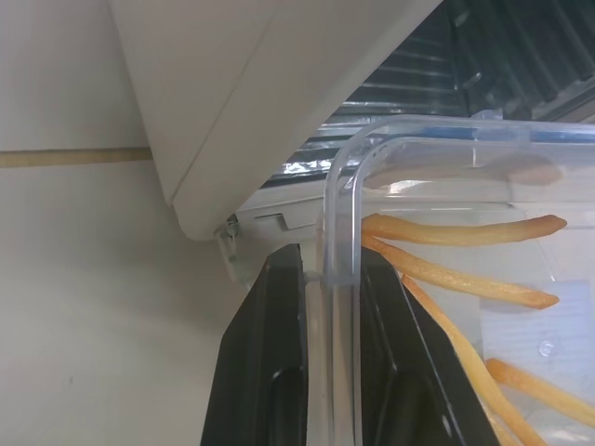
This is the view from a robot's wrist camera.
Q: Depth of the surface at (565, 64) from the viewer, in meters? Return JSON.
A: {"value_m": 0.259}
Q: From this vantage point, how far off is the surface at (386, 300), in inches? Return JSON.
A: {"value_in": 2.8}
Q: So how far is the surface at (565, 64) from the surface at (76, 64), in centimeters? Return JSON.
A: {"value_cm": 31.2}
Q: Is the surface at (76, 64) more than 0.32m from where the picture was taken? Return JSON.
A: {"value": false}
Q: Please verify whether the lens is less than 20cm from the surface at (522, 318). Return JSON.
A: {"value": true}
